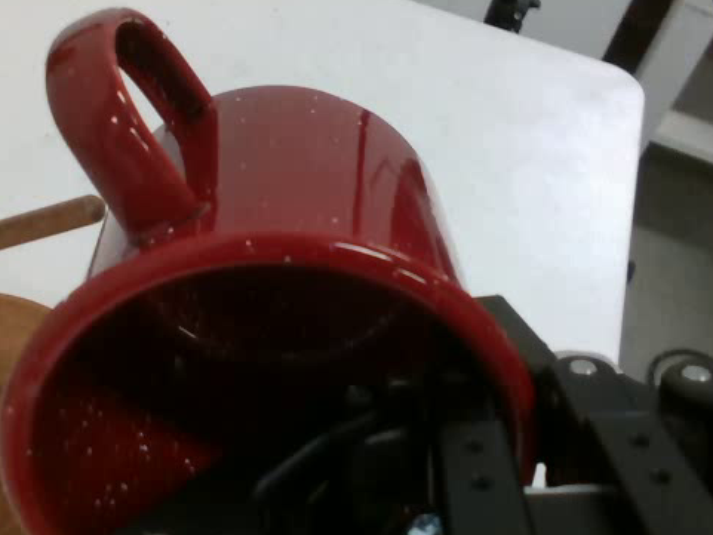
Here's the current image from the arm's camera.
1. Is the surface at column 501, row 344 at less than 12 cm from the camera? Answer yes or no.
No
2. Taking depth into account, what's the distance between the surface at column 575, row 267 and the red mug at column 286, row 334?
roughly 34.7 cm
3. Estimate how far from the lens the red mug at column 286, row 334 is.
22.4 cm from the camera.
